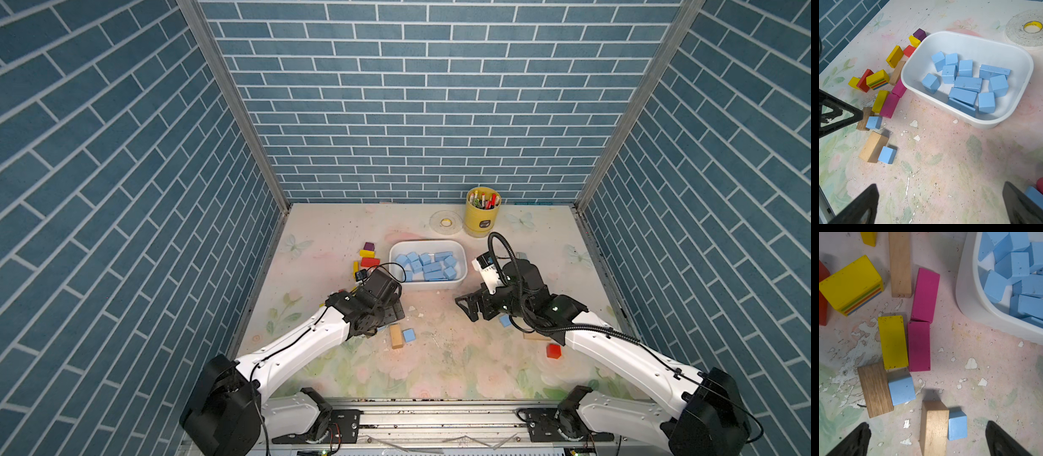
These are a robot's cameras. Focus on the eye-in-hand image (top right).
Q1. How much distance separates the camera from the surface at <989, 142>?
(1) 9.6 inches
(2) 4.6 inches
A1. 1

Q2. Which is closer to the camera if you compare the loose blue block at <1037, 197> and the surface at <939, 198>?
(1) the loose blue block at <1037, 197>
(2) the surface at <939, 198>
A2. 1

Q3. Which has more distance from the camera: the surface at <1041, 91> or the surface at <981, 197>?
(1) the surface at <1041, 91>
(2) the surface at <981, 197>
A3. 1

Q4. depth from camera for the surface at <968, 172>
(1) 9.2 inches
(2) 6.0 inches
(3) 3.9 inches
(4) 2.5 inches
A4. 1

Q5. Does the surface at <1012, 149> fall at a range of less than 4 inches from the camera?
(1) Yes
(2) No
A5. 2

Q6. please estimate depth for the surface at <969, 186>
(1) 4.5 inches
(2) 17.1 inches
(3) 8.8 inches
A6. 3

